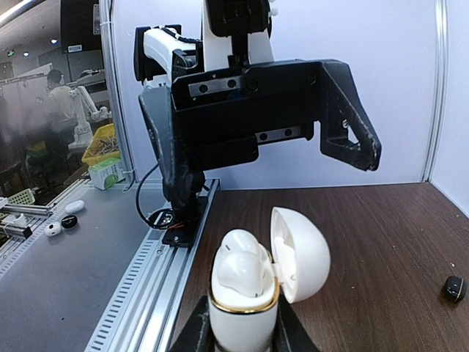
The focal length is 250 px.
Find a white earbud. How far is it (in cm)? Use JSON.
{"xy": [239, 273], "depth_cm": 6.6}
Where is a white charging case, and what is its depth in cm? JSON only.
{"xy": [243, 320], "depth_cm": 6.0}
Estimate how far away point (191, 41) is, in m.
0.329
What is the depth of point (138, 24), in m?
0.584
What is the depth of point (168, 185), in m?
0.096
